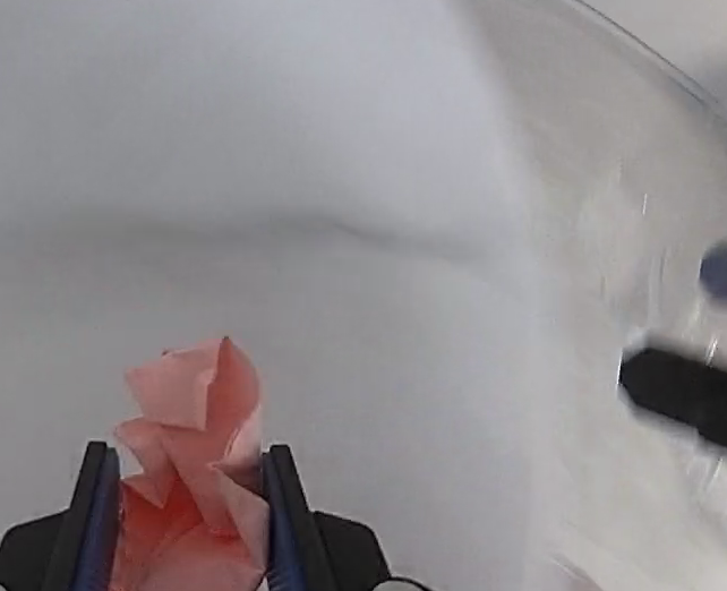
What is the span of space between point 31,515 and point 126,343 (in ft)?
0.20

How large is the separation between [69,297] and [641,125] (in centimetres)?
174.5

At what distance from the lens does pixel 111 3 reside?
26.1cm

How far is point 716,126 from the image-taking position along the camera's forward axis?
186.2 centimetres

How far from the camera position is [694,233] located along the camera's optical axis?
157.7 cm

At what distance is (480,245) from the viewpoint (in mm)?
273

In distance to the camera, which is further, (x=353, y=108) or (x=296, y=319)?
(x=353, y=108)

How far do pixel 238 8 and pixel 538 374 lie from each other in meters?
0.20

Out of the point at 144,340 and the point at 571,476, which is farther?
the point at 571,476

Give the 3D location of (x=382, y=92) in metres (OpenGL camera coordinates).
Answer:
(0.010, 0.086, -0.291)

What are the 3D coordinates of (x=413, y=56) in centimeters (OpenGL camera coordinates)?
(2.7, 10.9, -30.9)

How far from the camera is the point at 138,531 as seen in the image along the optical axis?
0.362 feet

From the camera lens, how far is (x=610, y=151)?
1571 millimetres

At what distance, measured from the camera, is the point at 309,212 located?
0.818ft

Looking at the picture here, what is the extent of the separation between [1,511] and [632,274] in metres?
1.42

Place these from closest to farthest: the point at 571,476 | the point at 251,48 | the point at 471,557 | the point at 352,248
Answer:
the point at 471,557 → the point at 352,248 → the point at 251,48 → the point at 571,476

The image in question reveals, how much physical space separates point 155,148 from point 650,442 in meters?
1.24

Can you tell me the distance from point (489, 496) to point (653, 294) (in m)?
1.33

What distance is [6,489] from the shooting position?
0.564 feet

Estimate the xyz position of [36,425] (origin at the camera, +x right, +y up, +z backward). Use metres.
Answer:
(-0.093, -0.038, -0.183)

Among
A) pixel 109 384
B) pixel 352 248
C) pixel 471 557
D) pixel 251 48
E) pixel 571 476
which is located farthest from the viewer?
pixel 571 476

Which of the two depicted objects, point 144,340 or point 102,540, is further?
point 144,340

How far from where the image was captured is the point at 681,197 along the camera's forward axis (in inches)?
63.50
